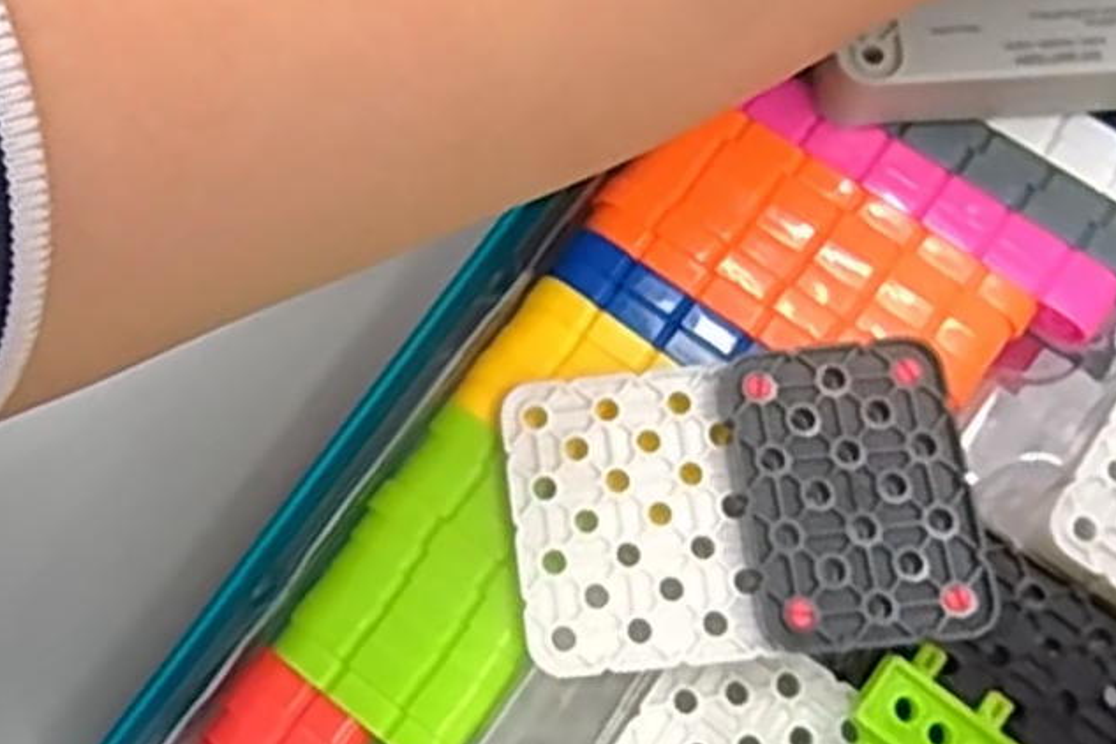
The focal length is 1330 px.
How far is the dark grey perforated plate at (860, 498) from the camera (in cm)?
22.5
